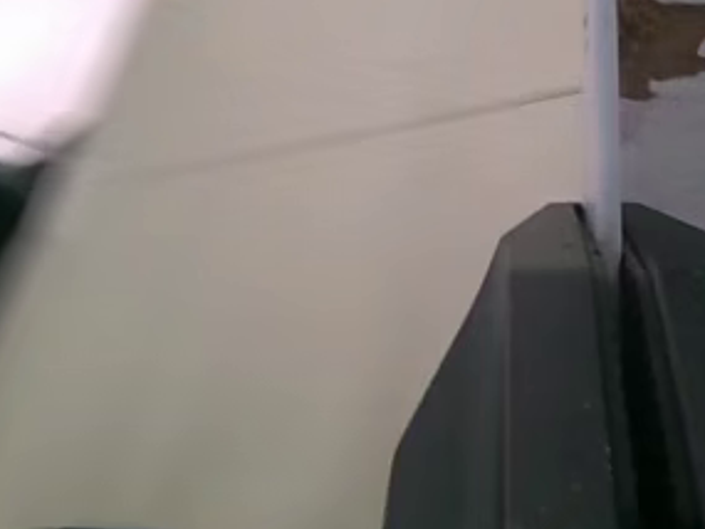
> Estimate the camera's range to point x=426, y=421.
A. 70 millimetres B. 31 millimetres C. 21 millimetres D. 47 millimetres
A. 70 millimetres
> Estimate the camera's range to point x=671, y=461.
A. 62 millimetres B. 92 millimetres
A. 62 millimetres
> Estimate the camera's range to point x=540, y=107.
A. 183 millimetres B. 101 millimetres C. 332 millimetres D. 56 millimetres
C. 332 millimetres
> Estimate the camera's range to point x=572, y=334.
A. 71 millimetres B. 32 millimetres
A. 71 millimetres
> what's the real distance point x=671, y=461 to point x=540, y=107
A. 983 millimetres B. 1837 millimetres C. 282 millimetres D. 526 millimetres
C. 282 millimetres
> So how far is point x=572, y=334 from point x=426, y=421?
12 millimetres
